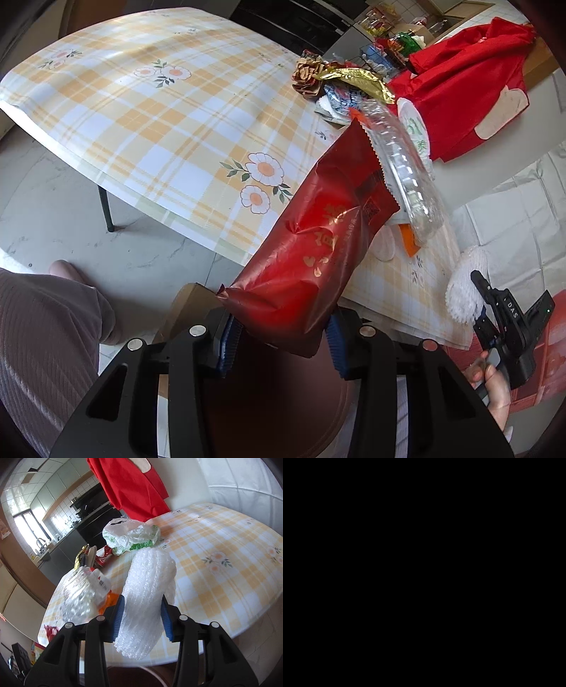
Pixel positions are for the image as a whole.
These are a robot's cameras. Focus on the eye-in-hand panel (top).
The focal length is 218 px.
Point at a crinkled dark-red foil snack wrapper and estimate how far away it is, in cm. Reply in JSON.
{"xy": [310, 254], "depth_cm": 8.6}
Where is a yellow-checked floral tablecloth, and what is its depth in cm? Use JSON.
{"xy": [148, 117], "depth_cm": 14.3}
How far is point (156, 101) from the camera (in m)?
0.152
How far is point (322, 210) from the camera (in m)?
0.090
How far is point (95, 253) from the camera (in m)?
0.436
